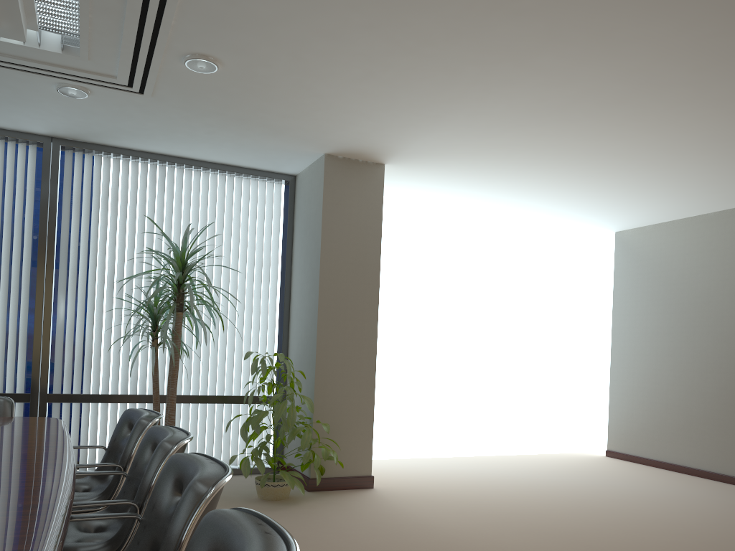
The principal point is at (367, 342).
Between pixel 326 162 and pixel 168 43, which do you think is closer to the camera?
pixel 168 43

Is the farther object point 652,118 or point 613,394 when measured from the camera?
point 613,394

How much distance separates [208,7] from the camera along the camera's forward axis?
332 cm

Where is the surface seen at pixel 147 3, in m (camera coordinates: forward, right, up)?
(3.30, -1.15, 1.77)

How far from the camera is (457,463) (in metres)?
7.50

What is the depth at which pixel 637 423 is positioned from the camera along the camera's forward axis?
8.10 meters

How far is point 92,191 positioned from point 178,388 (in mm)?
1992

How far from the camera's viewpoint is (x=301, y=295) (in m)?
6.12

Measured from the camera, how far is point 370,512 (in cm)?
501

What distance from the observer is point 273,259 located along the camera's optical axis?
6505 millimetres

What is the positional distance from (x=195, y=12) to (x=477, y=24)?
1.51 metres

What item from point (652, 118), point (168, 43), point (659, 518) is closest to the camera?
point (168, 43)

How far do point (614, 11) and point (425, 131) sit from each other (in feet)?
6.56

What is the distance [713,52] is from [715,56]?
0.06 metres

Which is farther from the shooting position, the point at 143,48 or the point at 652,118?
the point at 652,118

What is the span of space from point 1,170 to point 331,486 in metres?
4.00

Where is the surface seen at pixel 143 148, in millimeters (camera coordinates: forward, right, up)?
(5795, -2047, 1777)

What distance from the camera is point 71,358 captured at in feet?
18.7

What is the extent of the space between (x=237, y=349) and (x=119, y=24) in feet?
11.1

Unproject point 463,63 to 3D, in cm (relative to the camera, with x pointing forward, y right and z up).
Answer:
(383, 58, 169)

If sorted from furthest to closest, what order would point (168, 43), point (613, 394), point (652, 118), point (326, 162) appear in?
1. point (613, 394)
2. point (326, 162)
3. point (652, 118)
4. point (168, 43)

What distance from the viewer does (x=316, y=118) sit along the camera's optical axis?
15.9 feet

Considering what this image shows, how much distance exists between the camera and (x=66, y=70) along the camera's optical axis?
415 cm
